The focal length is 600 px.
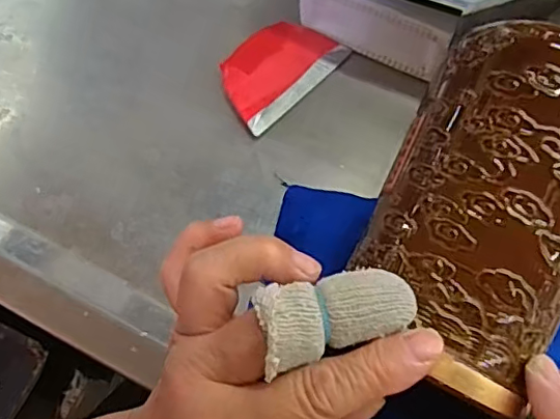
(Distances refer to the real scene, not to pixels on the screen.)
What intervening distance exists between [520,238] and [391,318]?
0.059 m

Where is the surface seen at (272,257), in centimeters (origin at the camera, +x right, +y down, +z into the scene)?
(-0.3, 1.8, 21.7)

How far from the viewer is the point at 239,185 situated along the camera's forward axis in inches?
14.66

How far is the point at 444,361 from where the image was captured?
210 mm

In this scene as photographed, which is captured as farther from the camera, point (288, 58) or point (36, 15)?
point (36, 15)

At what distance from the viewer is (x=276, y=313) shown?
0.640 ft

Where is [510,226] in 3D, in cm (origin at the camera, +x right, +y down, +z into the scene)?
(8.5, 0.6, 22.1)

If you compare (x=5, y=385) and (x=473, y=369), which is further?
(x=5, y=385)

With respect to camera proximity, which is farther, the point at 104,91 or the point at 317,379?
the point at 104,91

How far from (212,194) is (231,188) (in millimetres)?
13

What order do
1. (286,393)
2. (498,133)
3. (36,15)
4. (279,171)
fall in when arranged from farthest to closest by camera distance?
1. (36,15)
2. (279,171)
3. (498,133)
4. (286,393)

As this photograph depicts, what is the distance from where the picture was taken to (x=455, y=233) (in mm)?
223

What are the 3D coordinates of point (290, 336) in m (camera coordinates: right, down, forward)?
(0.004, 0.041, 0.195)

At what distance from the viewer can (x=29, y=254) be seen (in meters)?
0.353

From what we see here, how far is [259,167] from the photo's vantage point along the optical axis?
1.241ft

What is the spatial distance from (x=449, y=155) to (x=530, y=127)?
0.101ft

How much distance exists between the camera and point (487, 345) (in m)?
0.216

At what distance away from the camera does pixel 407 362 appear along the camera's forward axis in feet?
0.655

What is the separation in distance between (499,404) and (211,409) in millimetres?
104

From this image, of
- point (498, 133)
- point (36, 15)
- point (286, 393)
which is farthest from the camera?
point (36, 15)

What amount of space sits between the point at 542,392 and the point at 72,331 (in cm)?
23.9

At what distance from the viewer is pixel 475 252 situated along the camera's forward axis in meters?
0.220

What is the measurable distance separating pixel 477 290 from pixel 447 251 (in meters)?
0.018
